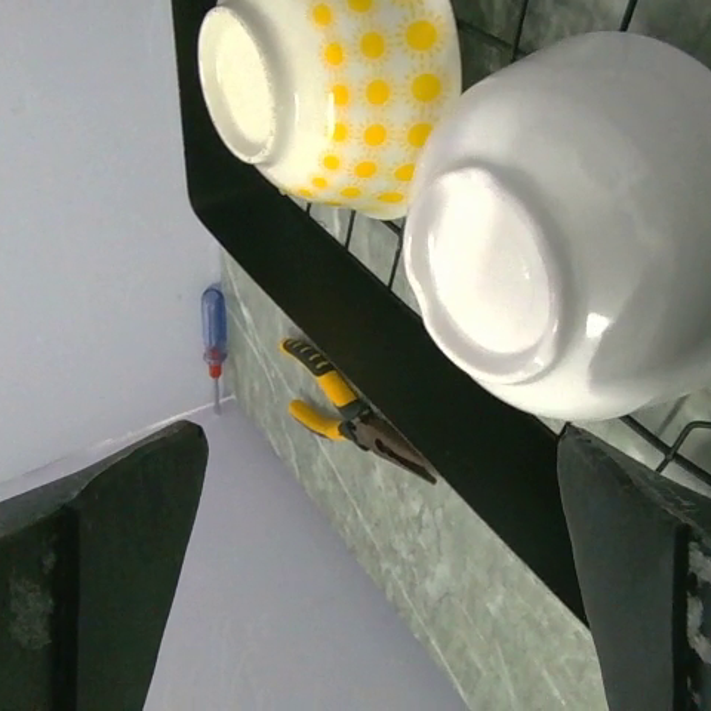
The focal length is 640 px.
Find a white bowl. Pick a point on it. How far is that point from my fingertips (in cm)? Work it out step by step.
Where the fingertips would meet: pixel (379, 434), depth ≈ 14.9 cm
White bowl: pixel (593, 233), depth ≈ 14.2 cm
Forward = object depth - fingertip depth = 14.2 - 14.9 = -0.7 cm
Right of the fingertips ≈ 4.8 cm
Down from the fingertips ≈ -4.6 cm
Straight-line distance = sqrt(forward^2 + right^2 + down^2) = sqrt((-0.7)^2 + 4.8^2 + (-4.6)^2) = 6.7 cm
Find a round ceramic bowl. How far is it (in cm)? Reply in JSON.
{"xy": [326, 73], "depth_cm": 20.8}
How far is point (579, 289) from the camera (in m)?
0.15
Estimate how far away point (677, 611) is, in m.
0.08
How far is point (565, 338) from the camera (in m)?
0.15
